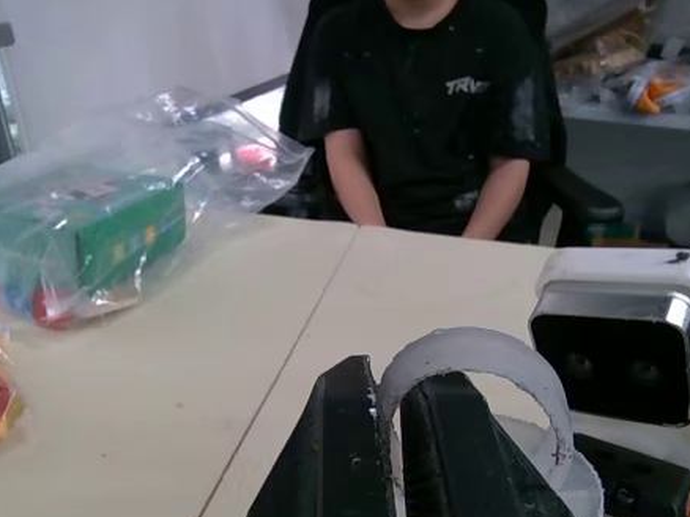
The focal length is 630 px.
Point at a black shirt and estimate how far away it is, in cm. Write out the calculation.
Location: (440, 98)
Edge pixels: (305, 118), (546, 105)
Size in the image = sqrt((546 - 305)^2 + (118 - 105)^2) = 241 px
Actual size: about 42.9 cm
Distance from the camera = focal length * actual size / size in the image = 630 * 42.9 / 241 = 112.1 cm
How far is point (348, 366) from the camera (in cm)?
8.8
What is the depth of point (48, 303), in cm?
52.9
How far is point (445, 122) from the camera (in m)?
1.063
